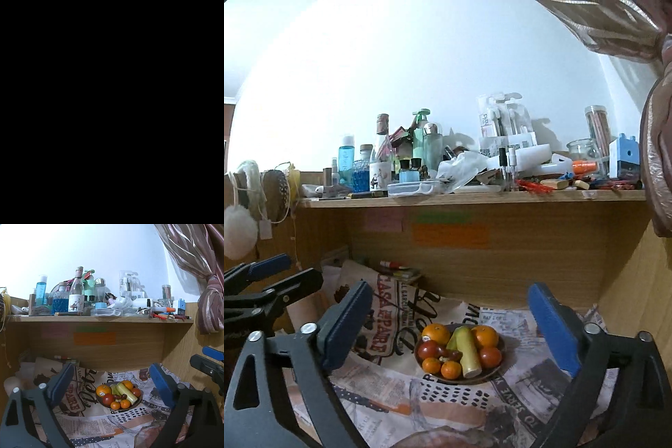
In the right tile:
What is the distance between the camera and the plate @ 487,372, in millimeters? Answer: 320 millimeters, roughly.
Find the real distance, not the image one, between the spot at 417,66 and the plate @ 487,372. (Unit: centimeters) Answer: Around 80.9 centimeters, point to point.
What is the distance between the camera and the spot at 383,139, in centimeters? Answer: Roughly 39.1 centimeters from the viewpoint.
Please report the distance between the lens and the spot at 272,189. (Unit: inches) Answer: About 14.8 inches.
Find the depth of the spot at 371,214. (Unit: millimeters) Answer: I'd say 629 millimeters.
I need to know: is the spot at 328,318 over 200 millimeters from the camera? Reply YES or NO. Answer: NO
